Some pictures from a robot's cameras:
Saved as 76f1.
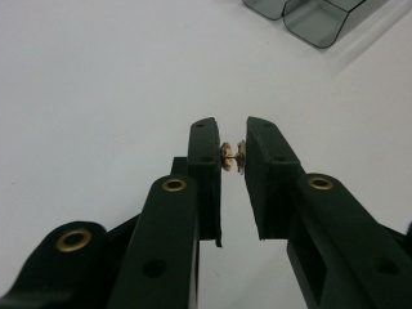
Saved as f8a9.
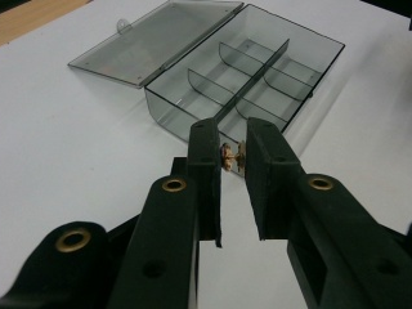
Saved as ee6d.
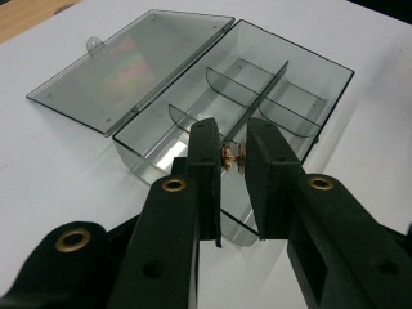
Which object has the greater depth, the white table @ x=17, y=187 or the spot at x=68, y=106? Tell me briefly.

The spot at x=68, y=106.

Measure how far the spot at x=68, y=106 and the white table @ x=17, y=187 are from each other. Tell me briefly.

~88 millimeters

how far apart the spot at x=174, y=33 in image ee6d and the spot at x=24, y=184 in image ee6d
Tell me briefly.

I get 227 millimeters.

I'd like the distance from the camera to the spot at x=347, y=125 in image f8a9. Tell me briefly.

It's about 294 millimeters away.

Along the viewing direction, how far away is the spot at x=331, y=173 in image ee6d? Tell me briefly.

The camera is 247 millimeters from the spot at x=331, y=173 in image ee6d.

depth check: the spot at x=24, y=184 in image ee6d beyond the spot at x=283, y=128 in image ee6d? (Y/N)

N

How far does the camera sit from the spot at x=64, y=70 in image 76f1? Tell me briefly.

257 millimeters or so.

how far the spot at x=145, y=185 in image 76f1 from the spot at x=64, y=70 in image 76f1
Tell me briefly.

Close to 144 millimeters.

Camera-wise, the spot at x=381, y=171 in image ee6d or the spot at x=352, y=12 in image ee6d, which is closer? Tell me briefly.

The spot at x=381, y=171 in image ee6d is nearer the lens.

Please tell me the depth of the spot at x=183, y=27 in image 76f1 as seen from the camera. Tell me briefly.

About 293 millimeters.

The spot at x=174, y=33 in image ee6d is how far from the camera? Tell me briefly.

I'd say 335 millimeters.

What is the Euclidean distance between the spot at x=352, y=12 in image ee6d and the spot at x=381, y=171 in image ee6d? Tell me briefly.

Around 253 millimeters.

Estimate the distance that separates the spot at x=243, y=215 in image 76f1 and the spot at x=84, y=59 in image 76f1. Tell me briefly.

About 206 millimeters apart.

